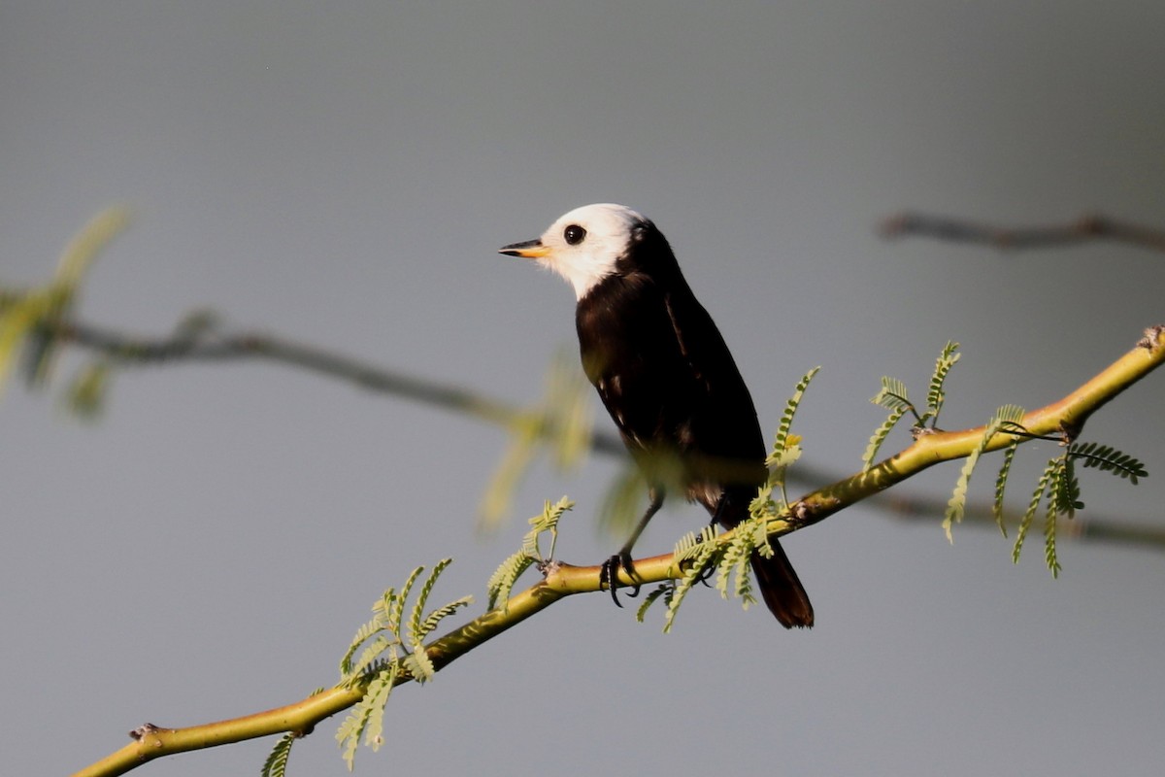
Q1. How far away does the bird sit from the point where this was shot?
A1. 47.9 cm.

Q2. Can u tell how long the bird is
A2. 11.4 cm.

